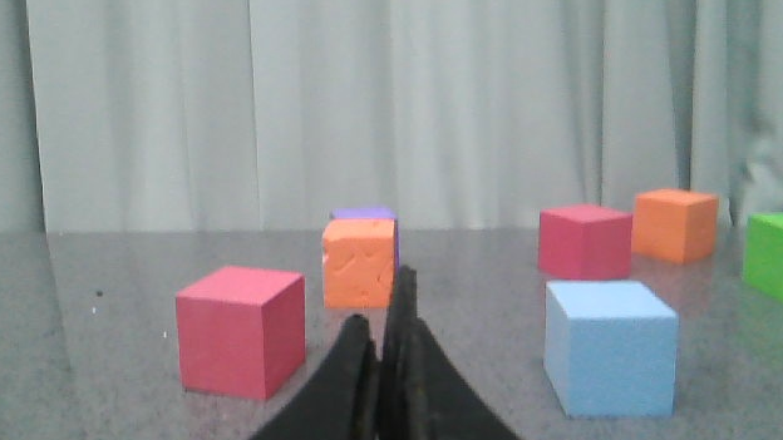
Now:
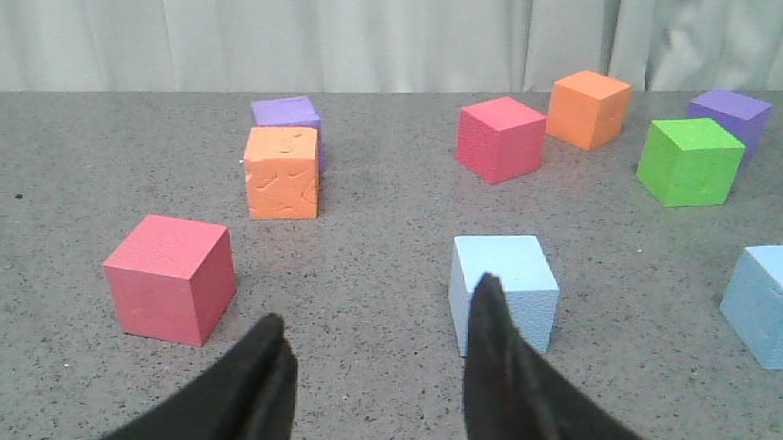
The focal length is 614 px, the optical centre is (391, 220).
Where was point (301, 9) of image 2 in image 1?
[380, 150]
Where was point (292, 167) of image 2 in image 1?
[370, 247]
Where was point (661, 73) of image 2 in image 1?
[747, 208]
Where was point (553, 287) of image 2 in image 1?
[672, 315]
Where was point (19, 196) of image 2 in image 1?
[100, 293]
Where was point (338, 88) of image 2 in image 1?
[413, 225]
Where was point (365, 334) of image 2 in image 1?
hidden
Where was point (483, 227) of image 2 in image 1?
hidden
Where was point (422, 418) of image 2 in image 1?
out of view
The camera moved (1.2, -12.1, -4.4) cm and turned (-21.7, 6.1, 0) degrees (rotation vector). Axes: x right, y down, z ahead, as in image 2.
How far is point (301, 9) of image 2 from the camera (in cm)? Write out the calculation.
Match in image 1: (380, 150)
Lens distortion: small
Without the rotation = (380, 150) rotated by (21.7, -6.1, 0) degrees = (308, -111)
Disparity in y = -111 - 9 = -120 px
Pixels from centre = -111 - 220 = -331 px
Depth = (focal length × move down - pixels from centre × move ahead) / disparity = (614 × (-12.1) - (-331) × (-4.4)) / (-120) = (-7429.4 - 1456.4) / (-120) = -8885.8 / (-120) = 74.0 cm
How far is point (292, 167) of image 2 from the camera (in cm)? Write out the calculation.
Match in image 1: (370, 247)
Lens distortion: small
Without the rotation = (370, 247) rotated by (21.7, -6.1, 0) degrees = (300, 5)
Disparity in y = 5 - 167 = -162 px
Pixels from centre = 5 - 220 = -215 px
Depth = (focal length × move down - pixels from centre × move ahead) / disparity = (614 × (-12.1) - (-215) × (-4.4)) / (-162) = (-7429.4 - 946) / (-162) = -8375.4 / (-162) = 51.7 cm
